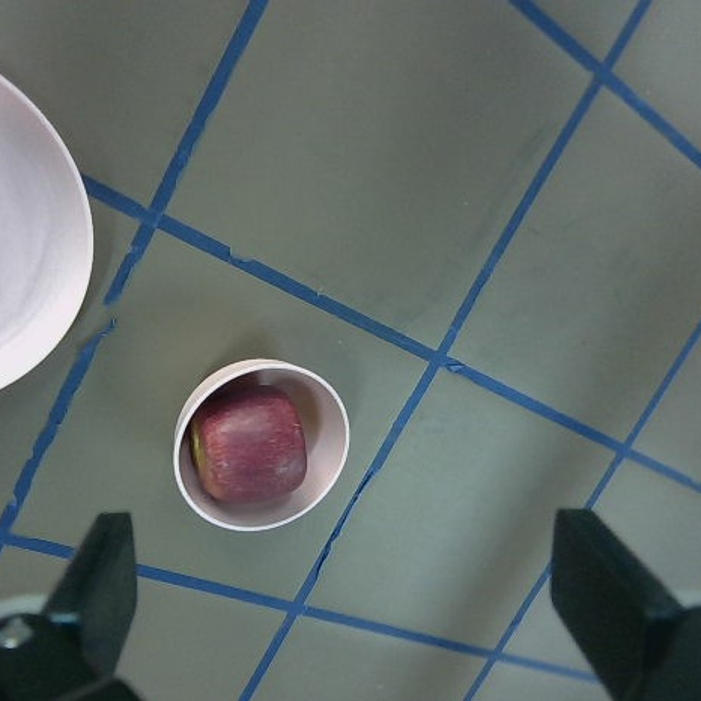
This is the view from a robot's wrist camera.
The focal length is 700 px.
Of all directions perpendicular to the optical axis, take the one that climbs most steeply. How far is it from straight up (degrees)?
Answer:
59°.
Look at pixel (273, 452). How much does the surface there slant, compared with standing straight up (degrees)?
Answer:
74°.
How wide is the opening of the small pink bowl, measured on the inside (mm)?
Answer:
110 millimetres.
